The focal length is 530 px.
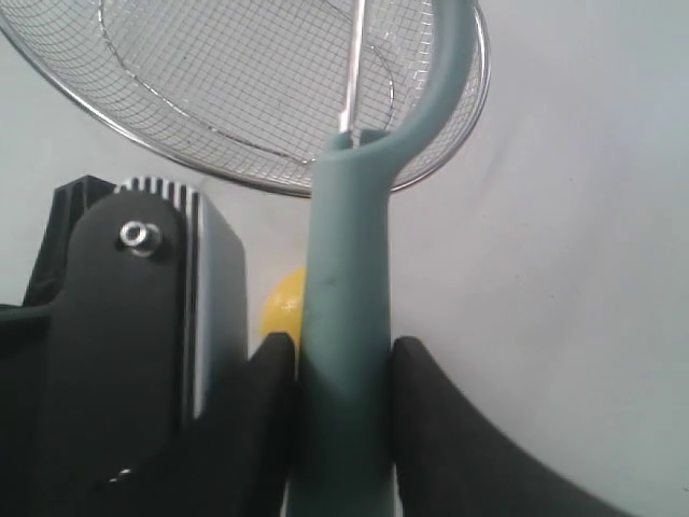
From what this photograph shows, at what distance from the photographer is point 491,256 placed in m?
0.370

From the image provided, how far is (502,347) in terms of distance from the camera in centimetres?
35.7

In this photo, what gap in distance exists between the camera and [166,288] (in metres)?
0.100

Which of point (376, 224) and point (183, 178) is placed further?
point (183, 178)

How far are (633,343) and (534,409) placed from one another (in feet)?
0.288

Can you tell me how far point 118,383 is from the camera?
0.314 ft

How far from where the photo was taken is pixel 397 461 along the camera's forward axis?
7.1cm

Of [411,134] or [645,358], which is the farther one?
[645,358]

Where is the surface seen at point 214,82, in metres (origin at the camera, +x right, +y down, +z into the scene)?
(-0.089, -0.106, 0.366)

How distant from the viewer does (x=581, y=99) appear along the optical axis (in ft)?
1.345

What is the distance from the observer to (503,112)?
0.398m

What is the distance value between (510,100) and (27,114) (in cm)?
33.5

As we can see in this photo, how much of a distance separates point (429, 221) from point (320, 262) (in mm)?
267

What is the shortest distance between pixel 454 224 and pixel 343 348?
0.279 meters

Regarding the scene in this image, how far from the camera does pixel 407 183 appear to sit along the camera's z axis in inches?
12.05

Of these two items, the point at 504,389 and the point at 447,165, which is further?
the point at 447,165

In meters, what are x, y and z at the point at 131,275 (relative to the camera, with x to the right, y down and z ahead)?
(-0.040, 0.007, 0.101)

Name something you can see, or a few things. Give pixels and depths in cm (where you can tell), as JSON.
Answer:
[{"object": "slim pale teal-green plastic peeler", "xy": [343, 249], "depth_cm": 11.0}, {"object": "wide oval silver wire-mesh basket", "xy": [215, 77]}]
